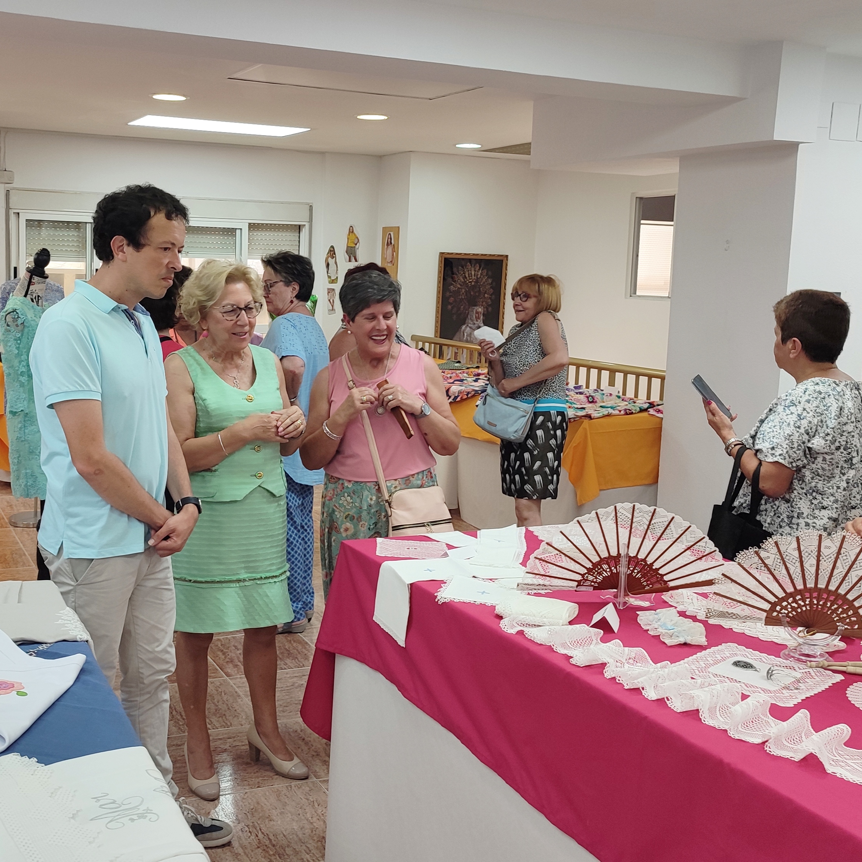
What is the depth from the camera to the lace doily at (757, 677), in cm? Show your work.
Edges: (680, 661), (843, 678)
Physical span across the view ≈ 28.0 cm
Span in the image = √((843 − 680)² + (678 − 661)²) = 164 px
Focal length ≈ 980 px
Distance from the camera = focal length × physical span / span in the image = 980 × 28.0 / 164 = 167.3 cm
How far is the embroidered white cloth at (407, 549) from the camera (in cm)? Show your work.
Edges: (376, 546), (447, 551)
Physical span across the view ≈ 18.1 cm
Span in the image = √((447 − 376)² + (551 − 546)²) = 71 px
Distance from the camera = focal length × physical span / span in the image = 980 × 18.1 / 71 = 249.8 cm
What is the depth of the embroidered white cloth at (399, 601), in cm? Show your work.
Edges: (460, 560), (389, 634)
Physical span across the view ≈ 23.8 cm
Span in the image = √((460 − 389)² + (634 − 560)²) = 103 px
Distance from the camera = focal length × physical span / span in the image = 980 × 23.8 / 103 = 226.4 cm
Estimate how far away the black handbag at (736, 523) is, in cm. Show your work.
Edges: (736, 456), (751, 547)
Physical span across the view ≈ 26.9 cm
Span in the image = √((751 − 736)² + (547 − 456)²) = 92 px
Distance from the camera = focal length × physical span / span in the image = 980 × 26.9 / 92 = 286.5 cm
